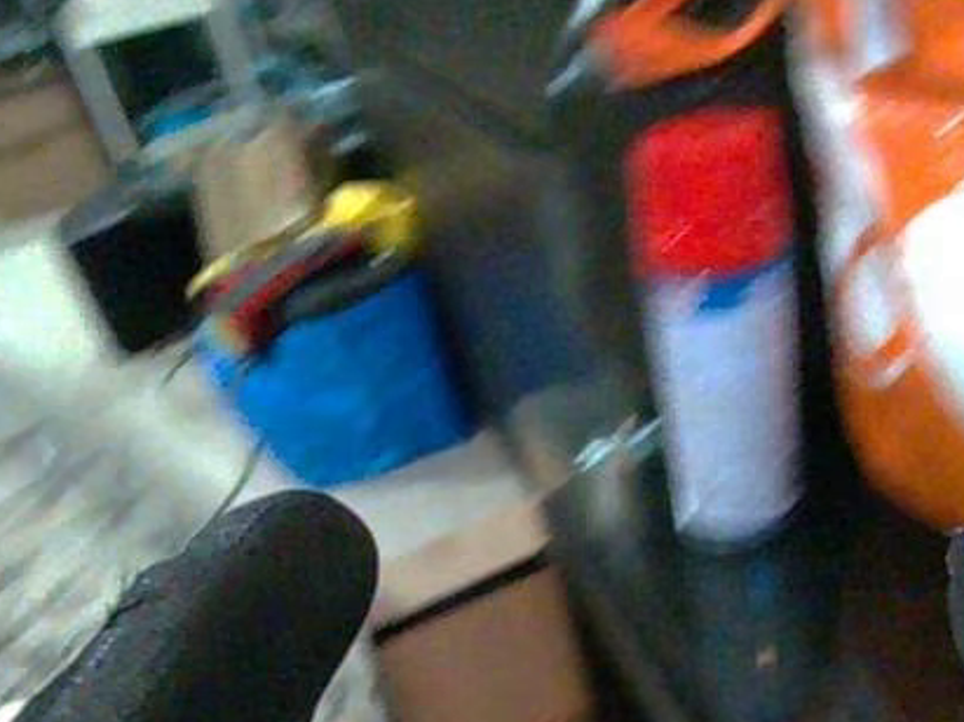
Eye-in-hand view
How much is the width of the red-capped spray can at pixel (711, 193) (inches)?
2.5 in.
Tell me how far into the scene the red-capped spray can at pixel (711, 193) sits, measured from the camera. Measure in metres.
0.367 m.
